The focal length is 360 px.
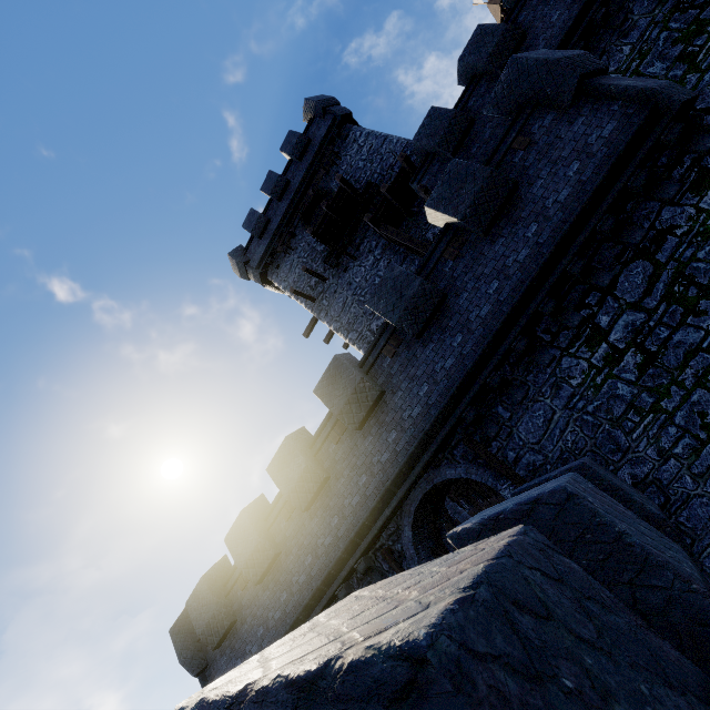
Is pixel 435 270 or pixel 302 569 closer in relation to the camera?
pixel 435 270

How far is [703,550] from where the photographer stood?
608 centimetres

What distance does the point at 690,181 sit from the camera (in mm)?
7020

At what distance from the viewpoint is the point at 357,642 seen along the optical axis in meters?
1.11

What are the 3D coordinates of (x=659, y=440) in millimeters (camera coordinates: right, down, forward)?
(5700, 1609, 6645)

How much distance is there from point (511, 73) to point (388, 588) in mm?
11143

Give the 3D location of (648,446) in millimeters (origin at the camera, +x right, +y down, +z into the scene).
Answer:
(5557, 1733, 6723)

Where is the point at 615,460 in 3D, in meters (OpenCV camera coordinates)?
(5.11, 2.08, 6.97)

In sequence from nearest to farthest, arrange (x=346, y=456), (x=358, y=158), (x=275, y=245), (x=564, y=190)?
(x=564, y=190) < (x=346, y=456) < (x=358, y=158) < (x=275, y=245)

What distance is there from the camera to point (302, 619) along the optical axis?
10.1 meters

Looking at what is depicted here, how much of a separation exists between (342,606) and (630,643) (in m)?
1.38

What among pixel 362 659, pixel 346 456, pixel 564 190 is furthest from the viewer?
pixel 346 456

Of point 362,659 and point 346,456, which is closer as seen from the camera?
point 362,659

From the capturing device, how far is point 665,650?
1494 millimetres

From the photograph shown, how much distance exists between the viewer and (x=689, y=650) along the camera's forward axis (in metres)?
2.66

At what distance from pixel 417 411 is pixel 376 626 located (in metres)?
7.98

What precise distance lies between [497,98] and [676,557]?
10.4 metres

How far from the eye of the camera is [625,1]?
35.6 feet

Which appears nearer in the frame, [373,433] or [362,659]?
[362,659]

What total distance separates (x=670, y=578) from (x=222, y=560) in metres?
13.8

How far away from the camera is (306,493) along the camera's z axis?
10227mm

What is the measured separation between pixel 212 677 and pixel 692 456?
14.8 meters

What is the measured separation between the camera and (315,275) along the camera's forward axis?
18.0 meters
